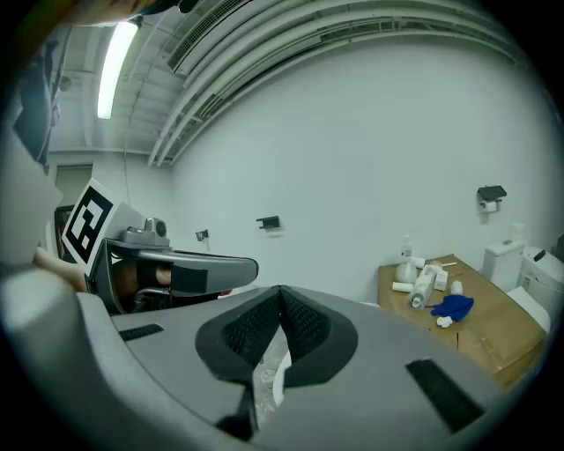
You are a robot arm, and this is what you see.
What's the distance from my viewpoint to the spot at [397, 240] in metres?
0.706
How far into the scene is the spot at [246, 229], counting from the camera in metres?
1.307
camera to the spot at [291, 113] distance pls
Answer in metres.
0.948
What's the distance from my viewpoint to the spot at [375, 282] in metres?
0.789
